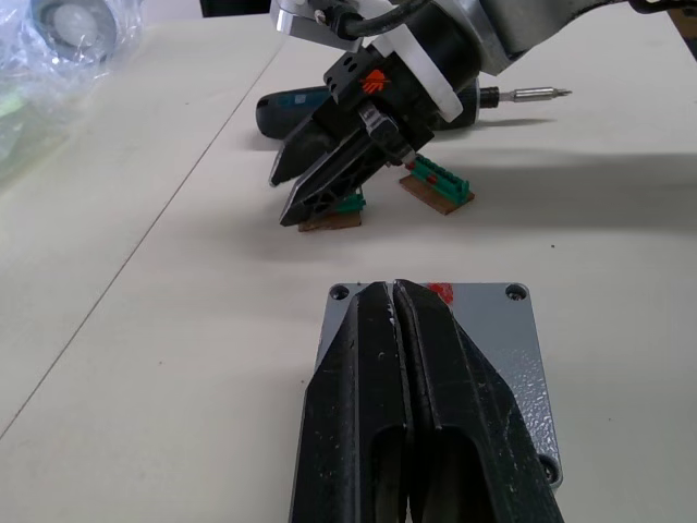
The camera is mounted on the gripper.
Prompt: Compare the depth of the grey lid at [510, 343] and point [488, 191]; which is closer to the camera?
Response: the grey lid at [510, 343]

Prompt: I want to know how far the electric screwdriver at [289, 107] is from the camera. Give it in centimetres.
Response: 31.9 centimetres

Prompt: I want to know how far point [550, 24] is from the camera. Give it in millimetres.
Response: 196 millimetres

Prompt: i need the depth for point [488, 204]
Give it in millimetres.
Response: 272 millimetres

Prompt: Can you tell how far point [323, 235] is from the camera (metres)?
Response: 0.265 metres

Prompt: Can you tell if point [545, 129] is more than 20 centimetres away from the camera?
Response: yes

